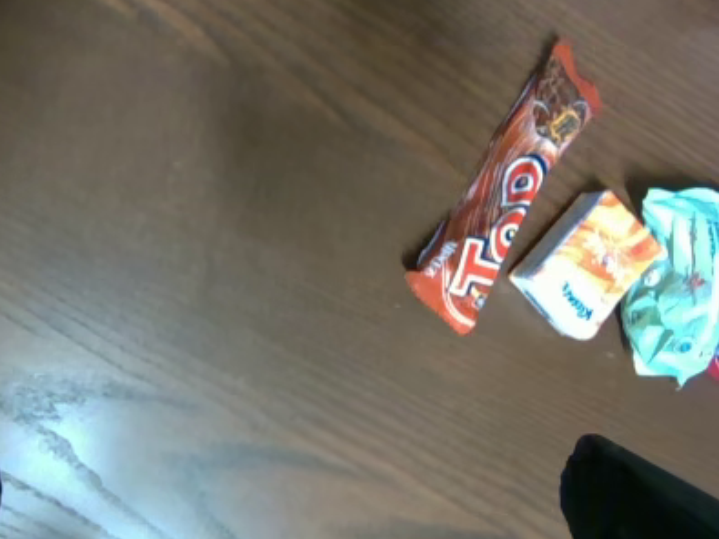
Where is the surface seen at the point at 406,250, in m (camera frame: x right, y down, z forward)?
(0.026, -0.011, 0.355)

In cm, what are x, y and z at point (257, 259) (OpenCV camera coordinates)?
(-5.8, -0.6, 33.0)

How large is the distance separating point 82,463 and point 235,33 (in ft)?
0.83

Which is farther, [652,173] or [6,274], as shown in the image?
[652,173]

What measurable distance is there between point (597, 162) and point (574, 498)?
0.33 m

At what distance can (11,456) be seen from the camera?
0.29 meters

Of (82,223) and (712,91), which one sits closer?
(82,223)

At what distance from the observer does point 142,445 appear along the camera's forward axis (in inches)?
12.34

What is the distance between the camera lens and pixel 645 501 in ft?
0.27

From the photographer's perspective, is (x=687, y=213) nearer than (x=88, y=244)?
No

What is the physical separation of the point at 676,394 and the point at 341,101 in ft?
0.93

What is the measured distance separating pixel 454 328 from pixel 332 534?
5.43 inches

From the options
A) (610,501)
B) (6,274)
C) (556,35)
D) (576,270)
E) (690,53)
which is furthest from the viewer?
(690,53)

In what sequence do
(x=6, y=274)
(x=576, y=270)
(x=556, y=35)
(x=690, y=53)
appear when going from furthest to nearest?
(x=690, y=53)
(x=556, y=35)
(x=576, y=270)
(x=6, y=274)

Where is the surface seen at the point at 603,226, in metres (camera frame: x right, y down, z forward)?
(0.137, -0.025, 0.357)

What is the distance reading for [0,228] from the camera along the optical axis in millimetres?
291

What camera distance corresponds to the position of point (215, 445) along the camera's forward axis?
325 millimetres

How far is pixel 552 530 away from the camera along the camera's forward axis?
0.38 metres

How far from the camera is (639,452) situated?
39.9 cm

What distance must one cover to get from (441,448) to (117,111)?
0.882 feet

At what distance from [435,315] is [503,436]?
3.34 inches

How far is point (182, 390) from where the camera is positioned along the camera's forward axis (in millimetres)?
319

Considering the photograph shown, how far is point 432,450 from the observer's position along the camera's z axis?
1.183 feet
